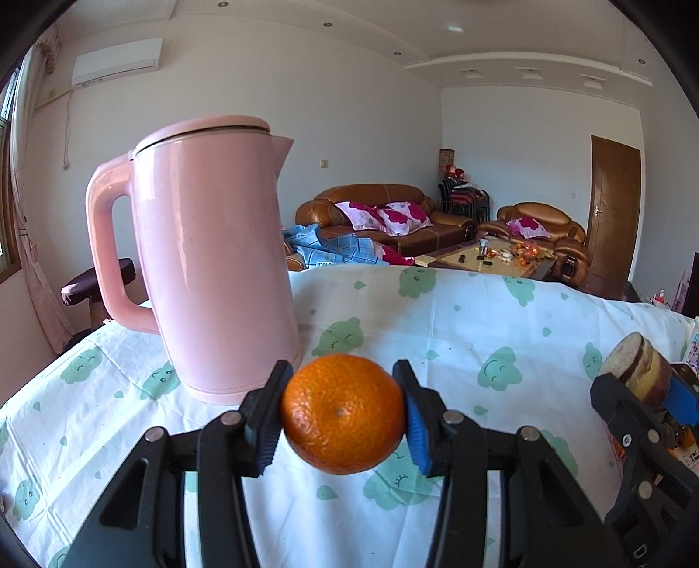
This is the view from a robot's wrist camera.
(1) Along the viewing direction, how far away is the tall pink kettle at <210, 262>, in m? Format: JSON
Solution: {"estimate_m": 0.170}
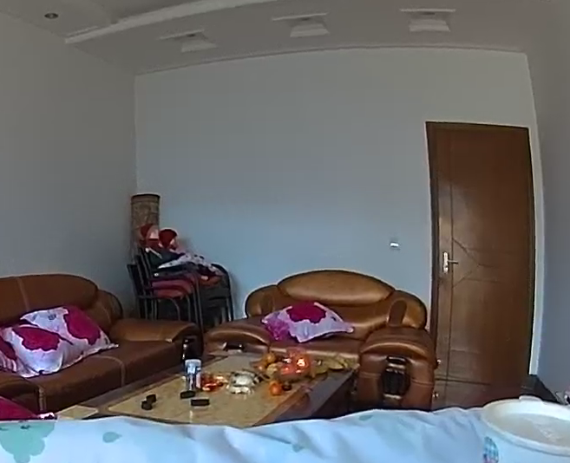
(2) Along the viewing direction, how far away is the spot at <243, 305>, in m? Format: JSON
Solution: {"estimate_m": 4.520}
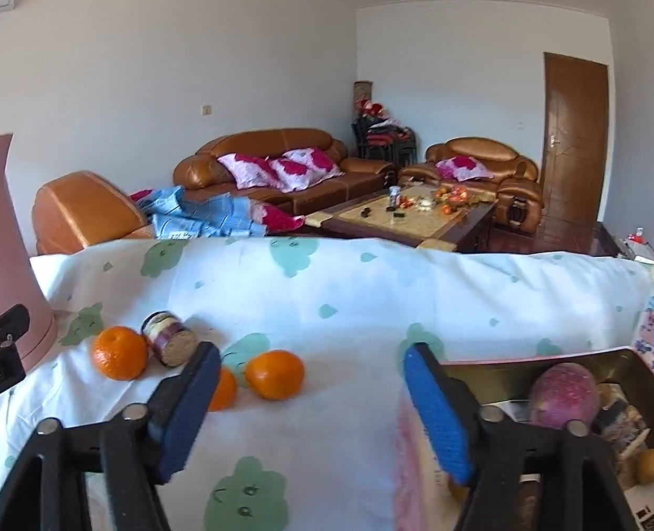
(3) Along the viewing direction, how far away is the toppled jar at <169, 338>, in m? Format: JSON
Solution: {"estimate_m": 0.220}
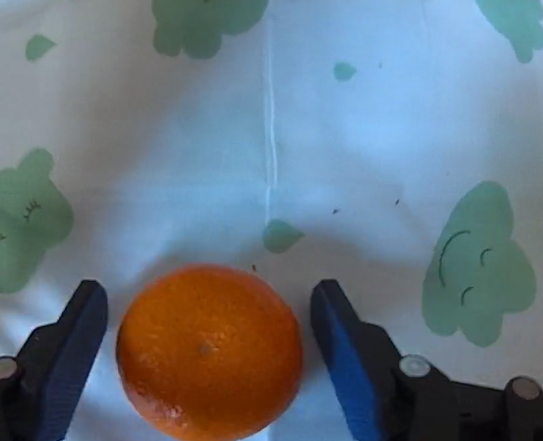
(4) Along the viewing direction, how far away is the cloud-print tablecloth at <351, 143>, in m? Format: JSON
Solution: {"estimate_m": 0.139}
